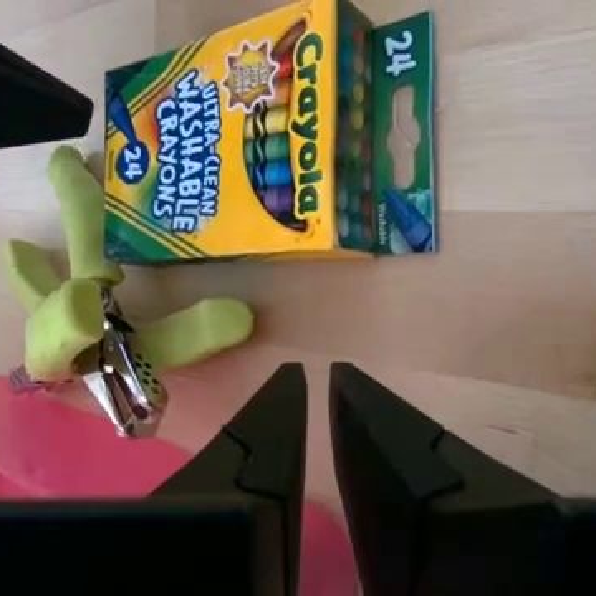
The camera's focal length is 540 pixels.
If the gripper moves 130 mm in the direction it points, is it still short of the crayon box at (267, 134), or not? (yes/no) no
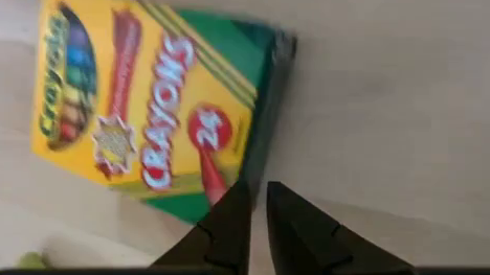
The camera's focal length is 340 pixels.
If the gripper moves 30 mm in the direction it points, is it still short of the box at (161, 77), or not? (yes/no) no
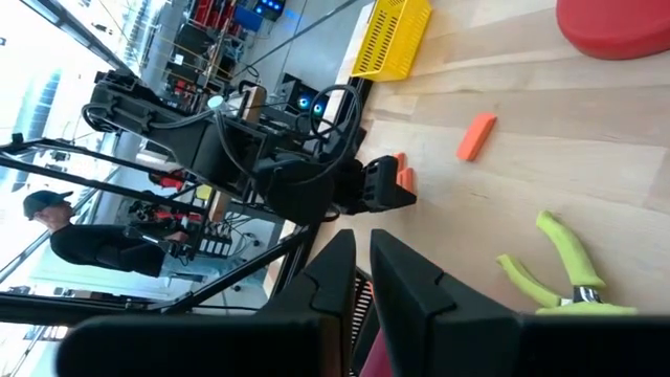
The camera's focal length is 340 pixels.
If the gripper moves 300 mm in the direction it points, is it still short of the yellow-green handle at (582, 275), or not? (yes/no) no
